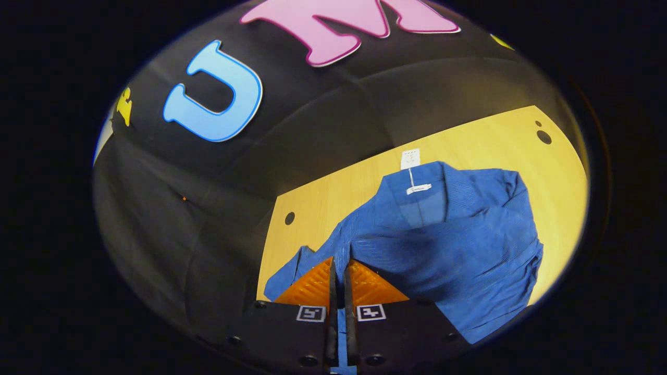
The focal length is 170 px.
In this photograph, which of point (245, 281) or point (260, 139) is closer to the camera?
point (260, 139)

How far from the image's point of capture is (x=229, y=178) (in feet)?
1.86

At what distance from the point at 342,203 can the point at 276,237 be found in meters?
0.30

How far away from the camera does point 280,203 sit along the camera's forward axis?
689mm

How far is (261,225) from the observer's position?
0.77m

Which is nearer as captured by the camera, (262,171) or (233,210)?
(262,171)

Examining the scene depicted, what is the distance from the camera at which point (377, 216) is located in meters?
0.36

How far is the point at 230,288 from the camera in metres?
0.75

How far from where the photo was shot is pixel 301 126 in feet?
1.28

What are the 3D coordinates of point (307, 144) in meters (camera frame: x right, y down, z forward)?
(-0.081, -0.152, 0.449)

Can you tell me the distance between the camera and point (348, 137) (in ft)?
1.40

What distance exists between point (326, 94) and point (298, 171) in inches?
12.42

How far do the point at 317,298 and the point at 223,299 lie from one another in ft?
4.21

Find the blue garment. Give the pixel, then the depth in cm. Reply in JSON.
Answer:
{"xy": [469, 208], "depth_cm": 23.0}

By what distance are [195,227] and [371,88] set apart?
0.88 meters

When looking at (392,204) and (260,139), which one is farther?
(260,139)

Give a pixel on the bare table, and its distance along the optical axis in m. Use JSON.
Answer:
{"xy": [323, 203], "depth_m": 0.514}

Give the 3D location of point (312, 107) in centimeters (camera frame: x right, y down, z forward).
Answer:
(-5.5, -22.4, 34.0)

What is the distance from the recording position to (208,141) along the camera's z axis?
1.284 feet
